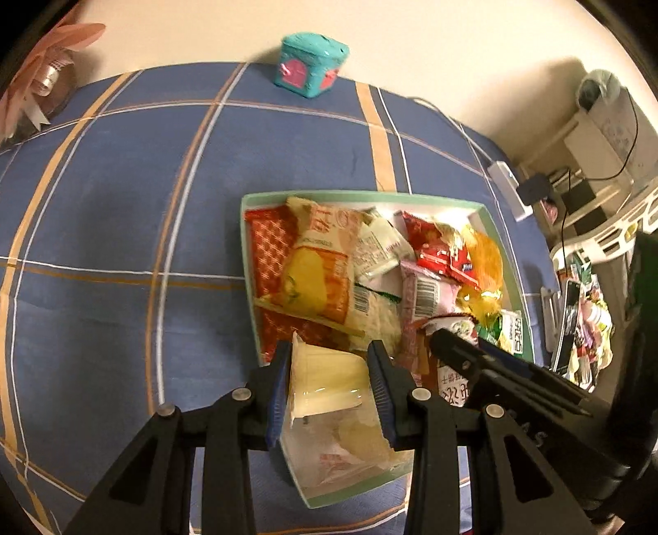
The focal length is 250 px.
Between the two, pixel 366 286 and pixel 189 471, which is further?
pixel 366 286

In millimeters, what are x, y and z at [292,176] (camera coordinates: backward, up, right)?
(-220, 99, -33)

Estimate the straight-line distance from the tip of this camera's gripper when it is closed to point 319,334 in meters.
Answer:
0.046

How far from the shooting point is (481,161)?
377 mm

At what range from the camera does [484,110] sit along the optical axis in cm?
37.6

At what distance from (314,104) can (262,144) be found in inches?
4.58

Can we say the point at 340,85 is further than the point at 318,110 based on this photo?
Yes

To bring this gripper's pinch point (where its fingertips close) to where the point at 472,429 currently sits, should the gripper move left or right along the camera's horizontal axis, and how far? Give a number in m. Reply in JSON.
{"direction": "right", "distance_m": 0.046}

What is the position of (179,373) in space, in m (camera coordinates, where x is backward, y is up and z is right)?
(-0.144, -0.063, -0.102)

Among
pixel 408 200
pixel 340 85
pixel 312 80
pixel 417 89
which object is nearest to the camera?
pixel 408 200

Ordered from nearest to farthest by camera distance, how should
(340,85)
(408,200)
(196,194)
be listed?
(196,194) < (408,200) < (340,85)

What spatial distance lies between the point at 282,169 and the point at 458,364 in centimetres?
21.6

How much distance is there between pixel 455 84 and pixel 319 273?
1.588ft

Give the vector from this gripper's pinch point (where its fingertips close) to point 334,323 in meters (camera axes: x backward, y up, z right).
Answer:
(-0.033, 0.008, 0.005)

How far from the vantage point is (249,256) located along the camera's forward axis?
7.12 inches

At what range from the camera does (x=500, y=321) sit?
0.754ft

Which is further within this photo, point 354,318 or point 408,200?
point 408,200

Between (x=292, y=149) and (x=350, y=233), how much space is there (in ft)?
0.412

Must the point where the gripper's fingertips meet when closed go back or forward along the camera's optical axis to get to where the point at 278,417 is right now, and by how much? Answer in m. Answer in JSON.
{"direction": "back", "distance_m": 0.058}

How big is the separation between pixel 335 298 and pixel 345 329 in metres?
0.024

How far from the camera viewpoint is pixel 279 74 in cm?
25.1

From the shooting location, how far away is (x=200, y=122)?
20.8cm

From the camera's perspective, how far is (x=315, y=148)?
0.241 meters

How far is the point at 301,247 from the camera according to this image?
0.540ft

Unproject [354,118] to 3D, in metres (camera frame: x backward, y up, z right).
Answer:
(-0.282, 0.217, 0.035)

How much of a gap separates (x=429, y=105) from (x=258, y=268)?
472mm

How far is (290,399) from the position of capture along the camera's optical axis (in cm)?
9.7
